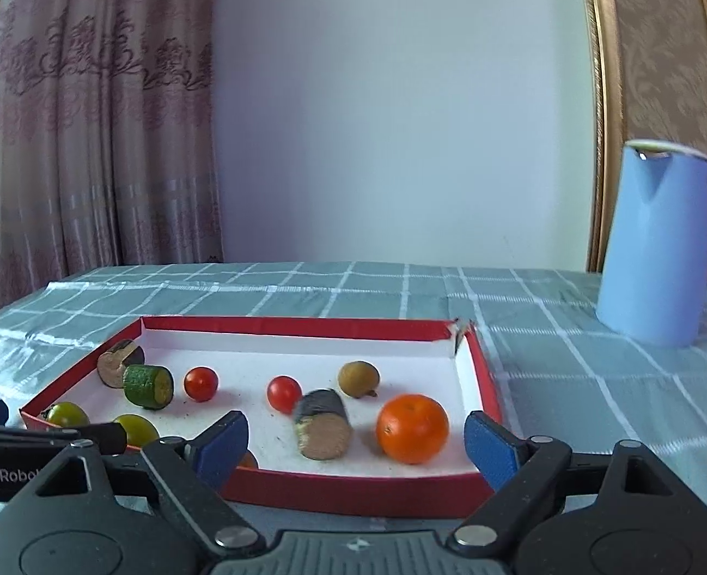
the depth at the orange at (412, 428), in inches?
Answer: Looks like 8.8 inches.
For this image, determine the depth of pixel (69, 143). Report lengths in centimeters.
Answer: Pixel (69, 143) sits about 81.2 centimeters away.
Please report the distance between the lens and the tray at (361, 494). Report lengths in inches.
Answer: Looks like 7.0 inches.
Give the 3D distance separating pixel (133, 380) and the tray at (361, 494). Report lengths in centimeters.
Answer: 19.1 centimeters or so.
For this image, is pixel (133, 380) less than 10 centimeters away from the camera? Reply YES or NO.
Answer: NO
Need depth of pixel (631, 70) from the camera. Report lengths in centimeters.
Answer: It's about 71.5 centimeters away.
